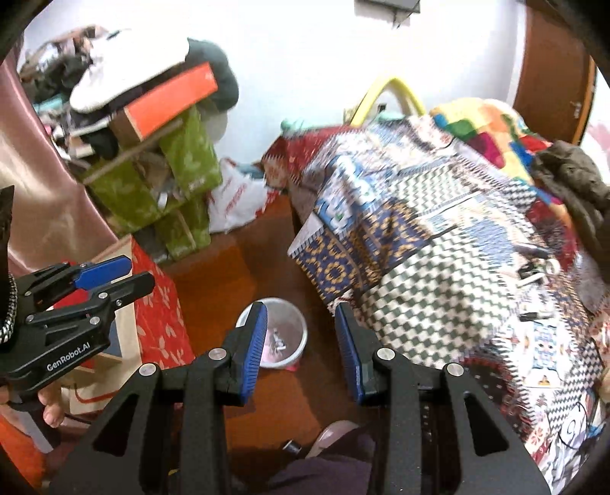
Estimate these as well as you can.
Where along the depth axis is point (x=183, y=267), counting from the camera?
About 93.5 centimeters.
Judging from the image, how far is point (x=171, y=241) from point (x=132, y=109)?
My estimate is 61.8 centimeters.
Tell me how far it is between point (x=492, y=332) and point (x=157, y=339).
Approximately 72.1 centimeters.
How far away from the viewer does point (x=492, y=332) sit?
Somewhere near 24.3 centimeters.
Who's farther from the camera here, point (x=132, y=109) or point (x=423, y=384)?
It's point (x=132, y=109).
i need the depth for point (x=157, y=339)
Its depth is about 51.2 centimeters.
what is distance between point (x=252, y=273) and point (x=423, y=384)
About 86.2 centimeters, straight-line.
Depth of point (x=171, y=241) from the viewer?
Around 86.9 centimeters.
